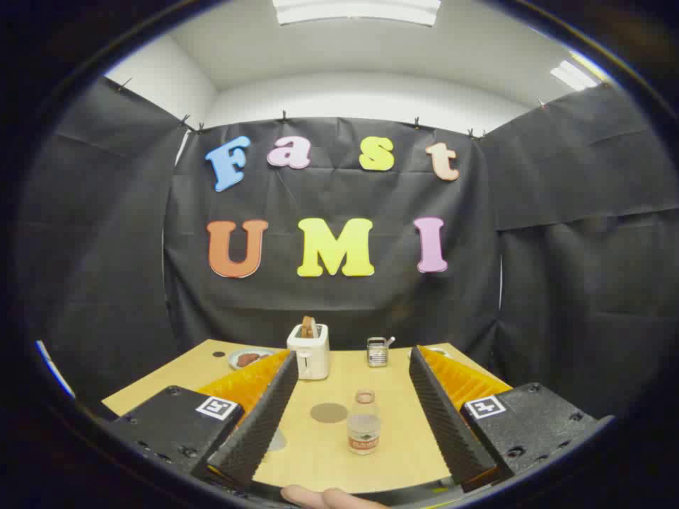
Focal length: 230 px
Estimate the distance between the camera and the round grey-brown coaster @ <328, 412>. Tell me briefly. Roughly 44.2 cm from the viewpoint.
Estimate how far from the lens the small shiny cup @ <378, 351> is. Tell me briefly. Depth: 72.4 cm.
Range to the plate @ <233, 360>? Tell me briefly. 69.2 cm.
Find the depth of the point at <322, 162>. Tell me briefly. It's about 109.1 cm away.
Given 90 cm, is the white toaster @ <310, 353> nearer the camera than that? yes
